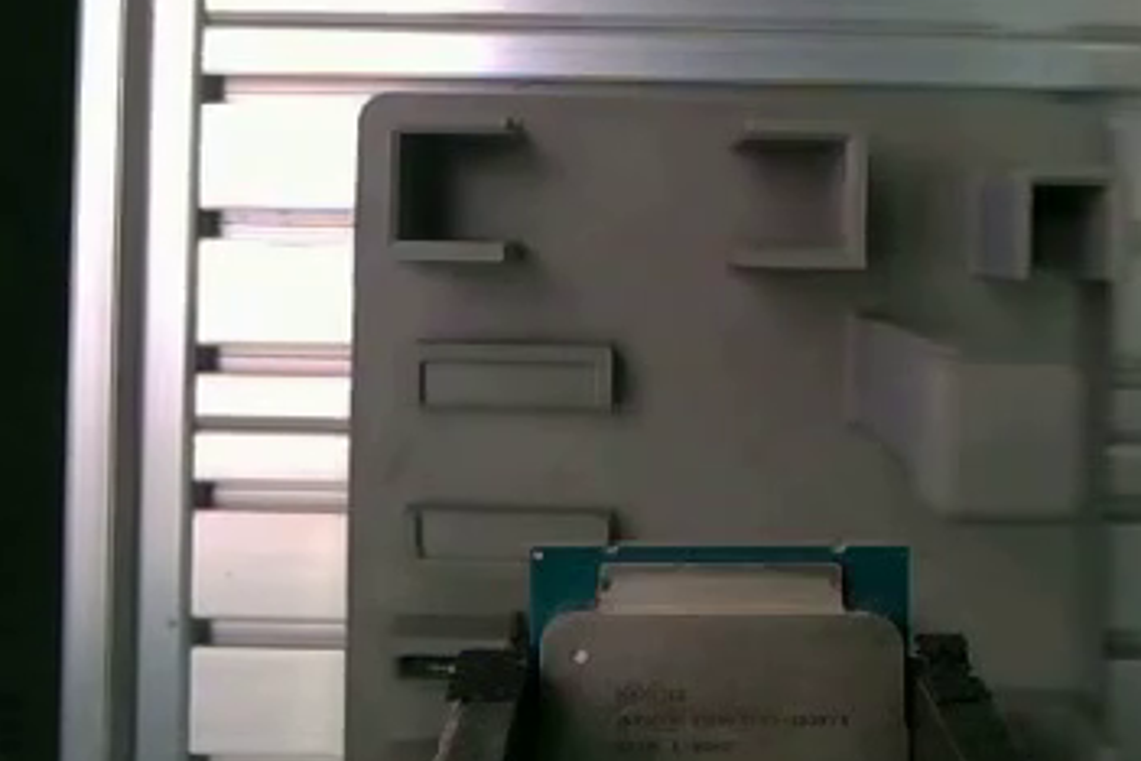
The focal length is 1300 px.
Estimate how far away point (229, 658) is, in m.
0.376
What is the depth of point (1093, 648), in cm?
37.2
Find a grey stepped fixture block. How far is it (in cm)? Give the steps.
Pixel: (989, 434)
Endpoints: (942, 515), (979, 359)
Apparent size = sqrt((979 - 942)^2 + (515 - 359)^2) = 160 px
Actual size ≈ 2.9 cm
Depth = focal length * actual size / apparent size = 1300 * 2.9 / 160 = 23.6 cm
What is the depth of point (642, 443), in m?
0.371
